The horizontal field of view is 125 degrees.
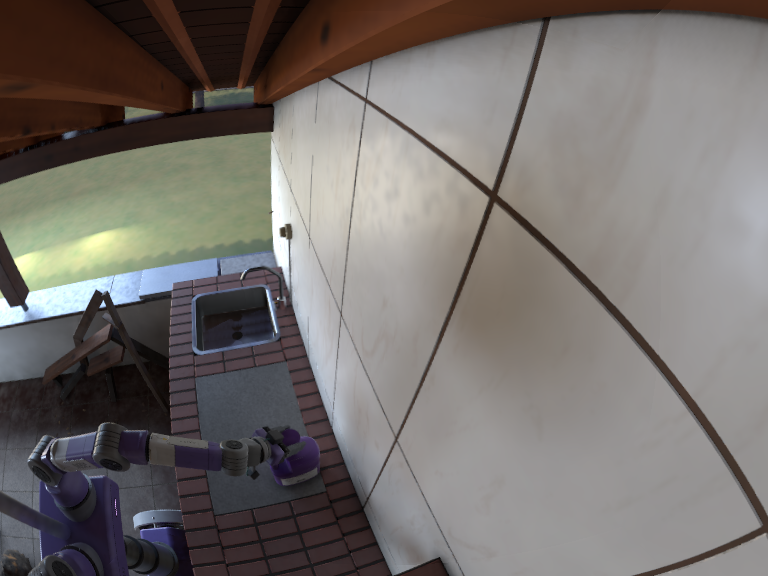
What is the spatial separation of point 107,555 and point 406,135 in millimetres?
1239

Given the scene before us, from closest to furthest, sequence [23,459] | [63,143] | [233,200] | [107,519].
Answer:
1. [107,519]
2. [63,143]
3. [23,459]
4. [233,200]

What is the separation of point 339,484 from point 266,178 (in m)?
4.388

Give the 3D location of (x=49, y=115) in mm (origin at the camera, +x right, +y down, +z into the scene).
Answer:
(-1138, -587, 707)

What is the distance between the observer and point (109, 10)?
328 mm

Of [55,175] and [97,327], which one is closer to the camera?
[97,327]

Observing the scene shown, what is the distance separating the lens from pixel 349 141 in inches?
24.23

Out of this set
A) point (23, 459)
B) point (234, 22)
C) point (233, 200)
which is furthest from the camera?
point (233, 200)

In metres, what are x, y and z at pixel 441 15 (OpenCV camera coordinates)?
(0.046, -0.218, 0.221)

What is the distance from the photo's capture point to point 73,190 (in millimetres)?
3845

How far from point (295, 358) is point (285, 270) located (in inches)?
20.35

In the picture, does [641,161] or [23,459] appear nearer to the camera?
[641,161]

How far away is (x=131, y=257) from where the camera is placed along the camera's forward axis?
300.0 cm

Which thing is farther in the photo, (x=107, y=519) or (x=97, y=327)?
(x=97, y=327)

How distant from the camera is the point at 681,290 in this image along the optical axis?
6.01 inches

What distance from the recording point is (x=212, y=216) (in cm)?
371.7

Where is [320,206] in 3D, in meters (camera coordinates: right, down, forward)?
(-0.164, -0.210, 0.883)

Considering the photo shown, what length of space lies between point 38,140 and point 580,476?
2.350 meters

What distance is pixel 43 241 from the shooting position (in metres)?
2.927

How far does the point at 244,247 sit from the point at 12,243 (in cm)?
357.4

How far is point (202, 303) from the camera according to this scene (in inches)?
64.89

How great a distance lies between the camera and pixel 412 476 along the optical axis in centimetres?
58.1

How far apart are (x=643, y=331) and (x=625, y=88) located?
15.3 cm
